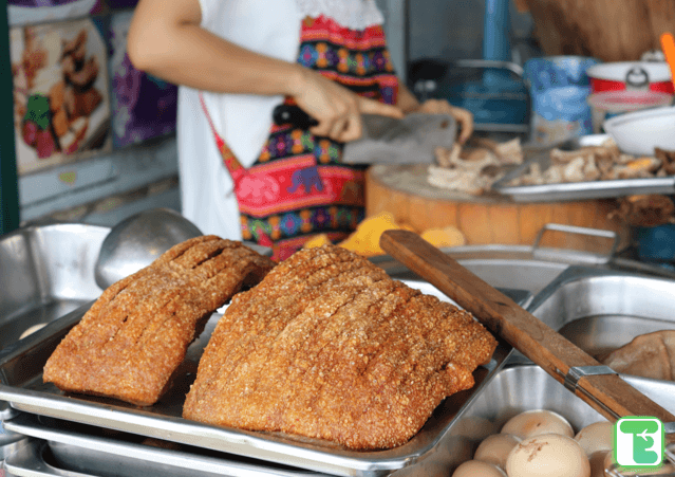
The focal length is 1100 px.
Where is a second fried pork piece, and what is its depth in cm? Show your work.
Location: (335, 353)
Opposite edges: (200, 364), (495, 343)
Apparent size = √((495 − 200)² + (364 − 343)²) = 296 px
Real size ≈ 23.7 cm
Depth = focal length × real size ÷ apparent size = 1100 × 23.7 ÷ 296 = 88.1 cm
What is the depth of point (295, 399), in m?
0.85
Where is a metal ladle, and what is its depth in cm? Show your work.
Location: (145, 242)
Opposite edges: (96, 259), (269, 249)
Apparent size = √((269 − 96)² + (259 − 249)²) = 173 px
Real size ≈ 17.3 cm
Depth = focal length × real size ÷ apparent size = 1100 × 17.3 ÷ 173 = 110.0 cm
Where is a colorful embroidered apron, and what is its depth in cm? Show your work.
Location: (310, 160)
Opposite edges: (274, 257), (369, 26)
Apparent size = √((369 − 274)² + (257 − 26)²) = 250 px
Real size ≈ 39.0 cm
Depth = focal length × real size ÷ apparent size = 1100 × 39.0 ÷ 250 = 171.6 cm
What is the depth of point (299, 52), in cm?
169.6
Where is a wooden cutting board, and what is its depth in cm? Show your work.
Location: (484, 213)
Opposite edges: (366, 191), (630, 236)
Apparent size = √((630 − 366)² + (236 − 191)²) = 268 px
Real size ≈ 37.7 cm
Depth = focal length × real size ÷ apparent size = 1100 × 37.7 ÷ 268 = 154.7 cm
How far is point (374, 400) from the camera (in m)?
0.85
